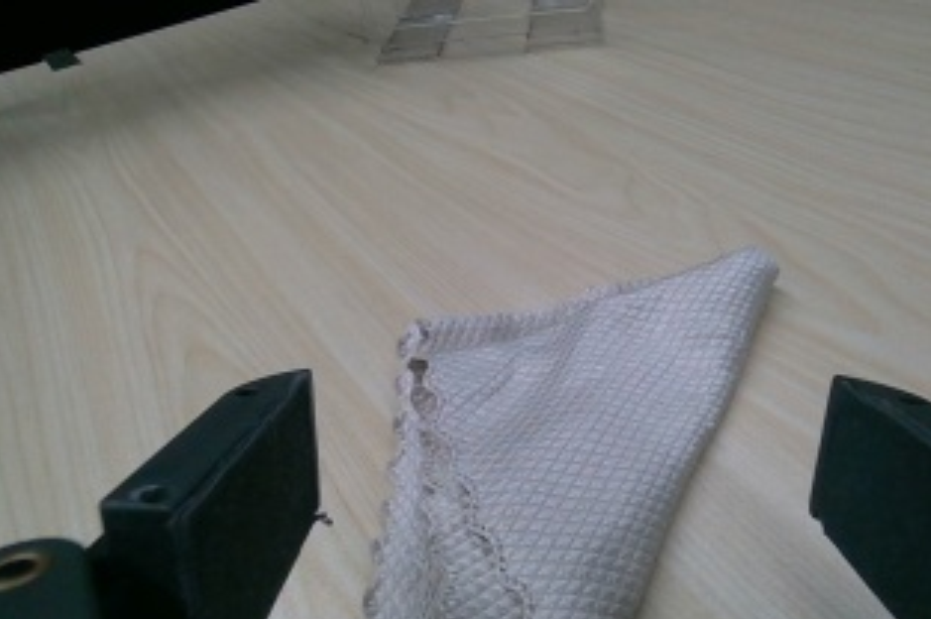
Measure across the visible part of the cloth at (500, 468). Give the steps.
Physical span ≈ 7.6 cm
Opposite edges: (394, 455), (686, 493)
Span in the image = √((686 − 394)² + (493 − 455)²) = 294 px
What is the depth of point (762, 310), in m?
0.193
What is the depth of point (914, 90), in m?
0.304
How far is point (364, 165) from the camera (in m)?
0.309
